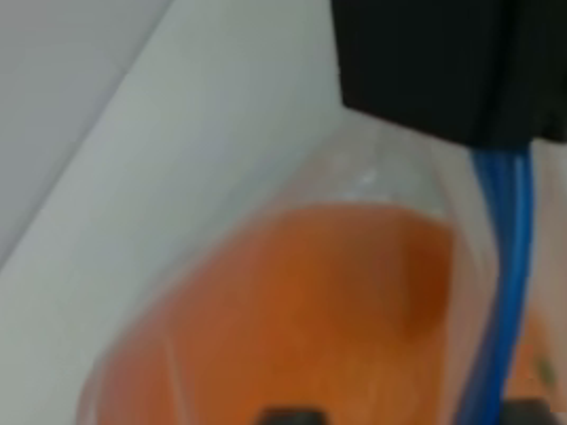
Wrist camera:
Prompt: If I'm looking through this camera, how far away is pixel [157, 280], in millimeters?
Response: 394

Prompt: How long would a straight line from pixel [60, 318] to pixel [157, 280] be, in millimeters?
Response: 47

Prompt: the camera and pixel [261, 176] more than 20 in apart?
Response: No.

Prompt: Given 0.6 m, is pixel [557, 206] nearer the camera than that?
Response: Yes.

